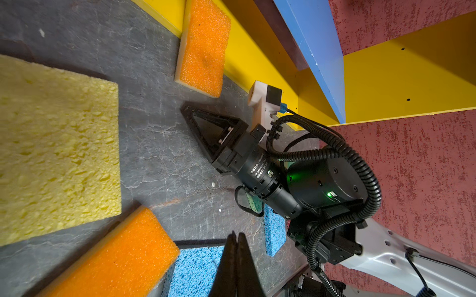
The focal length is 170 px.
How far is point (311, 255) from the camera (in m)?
0.211
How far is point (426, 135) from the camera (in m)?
0.615
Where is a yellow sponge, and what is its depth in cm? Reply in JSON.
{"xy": [56, 149], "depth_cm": 13.1}
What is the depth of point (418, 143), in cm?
62.6
